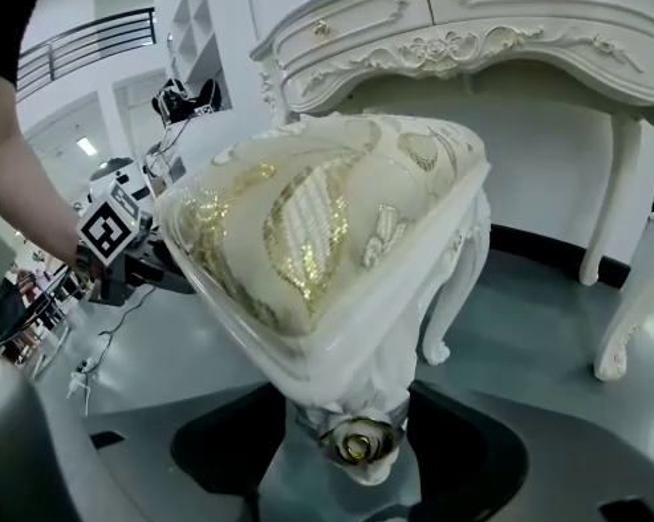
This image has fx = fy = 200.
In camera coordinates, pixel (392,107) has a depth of 532 mm.
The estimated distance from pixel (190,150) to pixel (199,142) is 62 mm.
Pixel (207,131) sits 895 mm from the camera.
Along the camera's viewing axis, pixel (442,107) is 441 mm out.
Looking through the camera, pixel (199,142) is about 891 mm away.
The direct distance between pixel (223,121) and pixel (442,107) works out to 1036 mm.
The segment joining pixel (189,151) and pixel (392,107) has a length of 964 mm.
